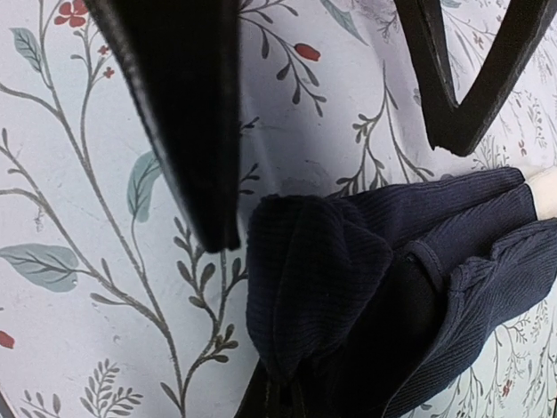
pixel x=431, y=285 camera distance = 9.6 cm
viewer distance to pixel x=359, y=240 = 7.9 cm
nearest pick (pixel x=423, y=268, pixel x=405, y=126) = pixel x=423, y=268
